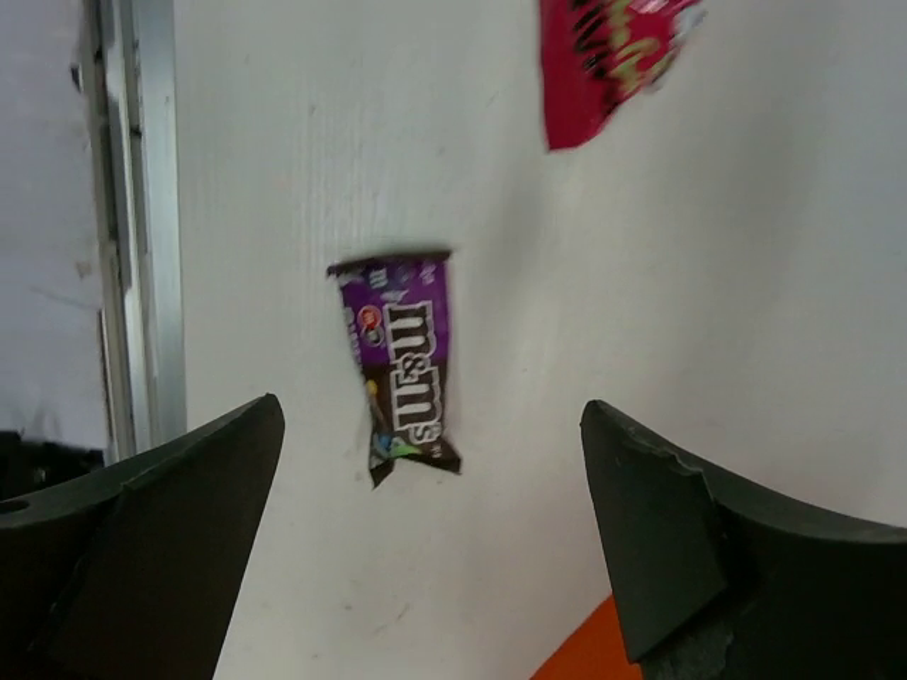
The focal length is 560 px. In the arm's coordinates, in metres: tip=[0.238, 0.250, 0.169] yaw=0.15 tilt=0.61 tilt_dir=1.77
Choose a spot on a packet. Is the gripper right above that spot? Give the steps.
Packet: at (394, 293)
Where the gripper would land: (452, 302)
Offset right in the picture ≈ -0.028 m
Offset up in the picture ≈ 0.006 m
Picture right, in the arm's axes = (cos(yaw), sin(yaw)) = (cos(0.15), sin(0.15)) = (0.989, 0.149)
Picture up, in the arm's axes = (-sin(yaw), cos(yaw)) = (-0.149, 0.989)
Move = offset right × picture right + offset up × picture up = -0.028 × (0.989, 0.149) + 0.006 × (-0.149, 0.989) = (-0.029, 0.002) m
Goal = tip + move = (0.238, 0.250) + (-0.029, 0.002) = (0.209, 0.252) m
Length of the move = √((-0.029)² + 0.002²) = 0.029 m
Lined up (within 0.02 m)? 0.029 ≥ 0.02, so no
